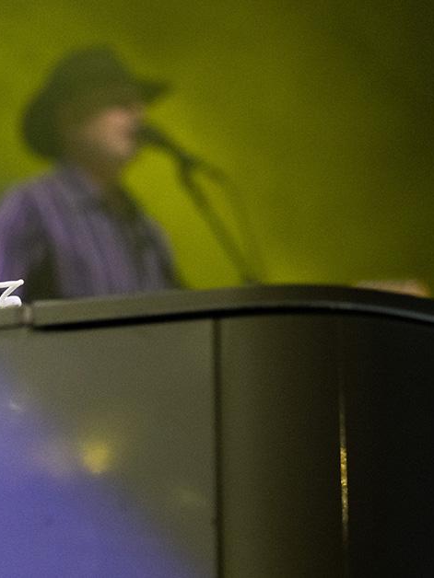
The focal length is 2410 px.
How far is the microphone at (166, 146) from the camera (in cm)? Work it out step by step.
Edge pixels: (139, 128), (199, 161)
True size across the view ~ 27.2 cm
Size in the image = sqrt((199 - 139)**2 + (161 - 128)**2) = 68 px
Distance = focal length * true size / size in the image = 2410 * 27.2 / 68 = 964.0 cm
